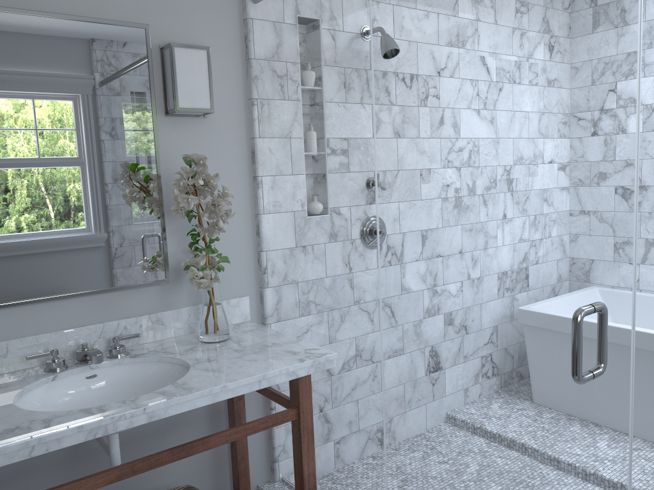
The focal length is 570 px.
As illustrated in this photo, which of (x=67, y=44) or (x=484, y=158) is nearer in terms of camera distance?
(x=67, y=44)

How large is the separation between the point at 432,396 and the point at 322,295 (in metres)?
1.18

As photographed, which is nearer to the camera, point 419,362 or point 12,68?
point 12,68

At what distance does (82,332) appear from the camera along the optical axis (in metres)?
2.05

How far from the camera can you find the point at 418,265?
15.1 ft

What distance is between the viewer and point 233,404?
7.71ft

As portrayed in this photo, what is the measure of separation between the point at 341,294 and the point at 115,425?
3.16 metres

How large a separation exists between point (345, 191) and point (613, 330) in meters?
2.37

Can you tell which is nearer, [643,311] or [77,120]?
[77,120]

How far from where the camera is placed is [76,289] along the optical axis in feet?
6.62

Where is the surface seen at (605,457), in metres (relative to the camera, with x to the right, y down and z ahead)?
(1.70, 1.31, 3.47)

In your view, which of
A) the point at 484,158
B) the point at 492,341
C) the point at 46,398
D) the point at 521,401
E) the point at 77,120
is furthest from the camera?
the point at 484,158

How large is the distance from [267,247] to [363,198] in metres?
2.55

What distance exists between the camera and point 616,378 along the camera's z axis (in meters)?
3.84

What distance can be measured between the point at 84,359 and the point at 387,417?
274cm

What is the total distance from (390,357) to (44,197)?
297 centimetres

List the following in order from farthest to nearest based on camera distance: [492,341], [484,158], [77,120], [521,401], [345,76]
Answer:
[345,76]
[484,158]
[492,341]
[521,401]
[77,120]

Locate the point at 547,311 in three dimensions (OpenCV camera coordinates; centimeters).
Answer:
(167, 51, 430)

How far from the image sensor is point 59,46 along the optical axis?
1.93 m

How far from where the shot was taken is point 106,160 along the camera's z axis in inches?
80.6

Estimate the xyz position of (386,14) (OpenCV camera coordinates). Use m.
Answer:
(0.58, -2.25, 5.53)

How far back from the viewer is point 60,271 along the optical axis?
1.98m

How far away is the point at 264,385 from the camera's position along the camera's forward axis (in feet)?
5.92
